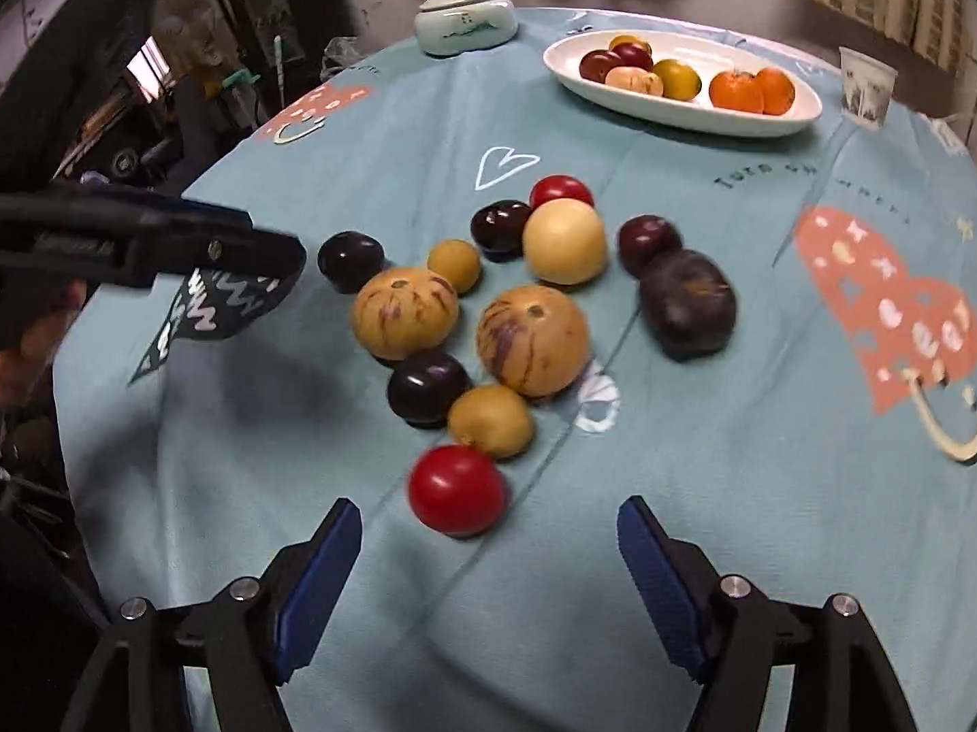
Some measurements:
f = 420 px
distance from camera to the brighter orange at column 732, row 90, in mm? Roughly 208 mm.
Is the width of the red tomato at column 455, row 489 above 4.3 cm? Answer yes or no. No.
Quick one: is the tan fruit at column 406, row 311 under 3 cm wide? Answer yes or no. No.
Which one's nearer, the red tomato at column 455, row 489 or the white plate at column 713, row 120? The red tomato.
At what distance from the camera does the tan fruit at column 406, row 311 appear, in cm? Roughly 15.6 cm.
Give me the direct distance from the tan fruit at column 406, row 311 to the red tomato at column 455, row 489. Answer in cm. Roughly 7.1 cm.
